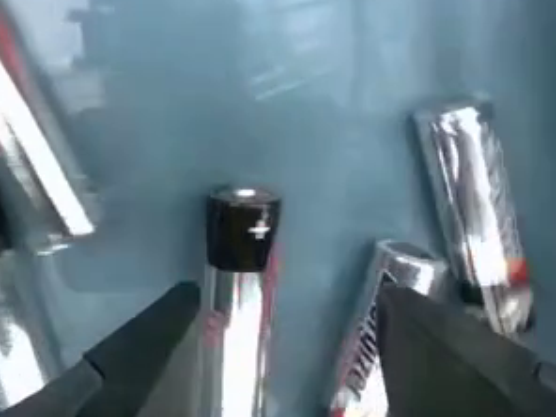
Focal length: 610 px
| depth reading for the spot at (x=476, y=109) (mm) | 117 |
| nearer of the spot at (x=79, y=410) and the spot at (x=414, y=111) | spot at (x=79, y=410) |
| the spot at (x=79, y=410) to the spot at (x=185, y=233) straight line (mm) | 64 |
